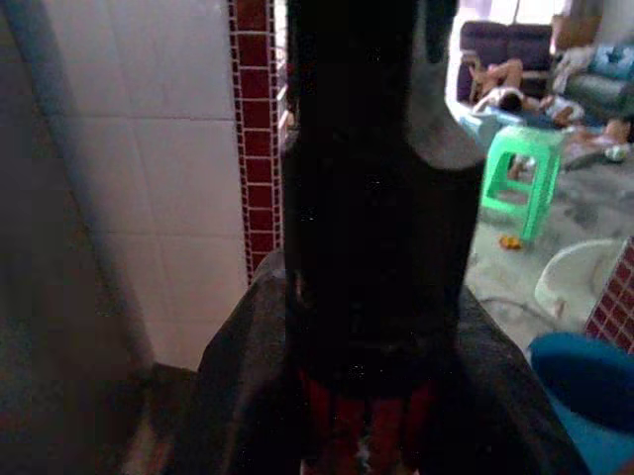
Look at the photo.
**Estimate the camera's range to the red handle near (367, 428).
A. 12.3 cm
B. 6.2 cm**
B

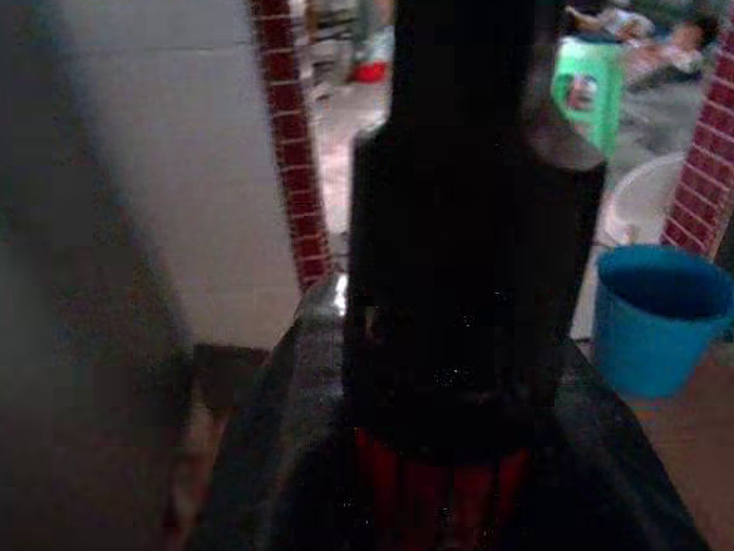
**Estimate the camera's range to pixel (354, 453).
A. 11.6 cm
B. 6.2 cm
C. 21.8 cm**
B

